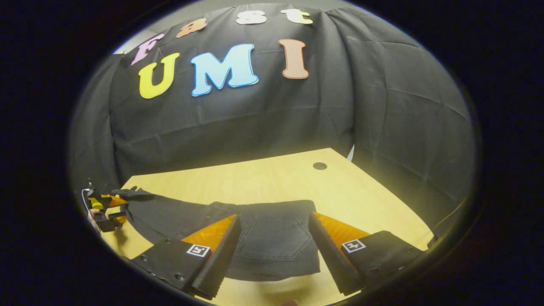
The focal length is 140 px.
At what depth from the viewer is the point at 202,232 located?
0.304 feet

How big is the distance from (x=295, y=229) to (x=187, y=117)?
0.684 meters

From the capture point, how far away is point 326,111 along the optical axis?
2.172 feet

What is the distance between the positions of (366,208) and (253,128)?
1.921 ft

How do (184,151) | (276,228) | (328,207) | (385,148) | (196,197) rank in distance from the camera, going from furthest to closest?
(184,151) > (385,148) > (196,197) > (328,207) > (276,228)

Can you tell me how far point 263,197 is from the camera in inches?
13.98

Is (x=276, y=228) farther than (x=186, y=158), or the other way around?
(x=186, y=158)

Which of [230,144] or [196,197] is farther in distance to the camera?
[230,144]

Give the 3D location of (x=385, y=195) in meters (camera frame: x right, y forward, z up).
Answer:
(0.326, 0.276, -0.126)

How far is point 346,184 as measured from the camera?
0.363 metres

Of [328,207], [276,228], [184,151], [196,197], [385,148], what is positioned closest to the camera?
[276,228]

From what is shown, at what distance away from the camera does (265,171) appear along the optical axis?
0.477 metres

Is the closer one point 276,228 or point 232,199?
point 276,228

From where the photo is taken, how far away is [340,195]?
32.3cm

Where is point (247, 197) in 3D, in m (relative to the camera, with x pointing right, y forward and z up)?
(-0.068, 0.359, -0.128)

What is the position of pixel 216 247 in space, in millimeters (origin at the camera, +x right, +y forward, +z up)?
(-41, 74, -76)

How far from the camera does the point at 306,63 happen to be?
0.536 metres

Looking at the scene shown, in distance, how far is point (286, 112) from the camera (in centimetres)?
64.1

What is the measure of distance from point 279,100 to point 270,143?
0.254 m

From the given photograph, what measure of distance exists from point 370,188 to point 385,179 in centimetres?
30.7

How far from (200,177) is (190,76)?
0.550 m

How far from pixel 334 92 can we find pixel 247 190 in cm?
68.1

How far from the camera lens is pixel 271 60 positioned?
19.40 inches
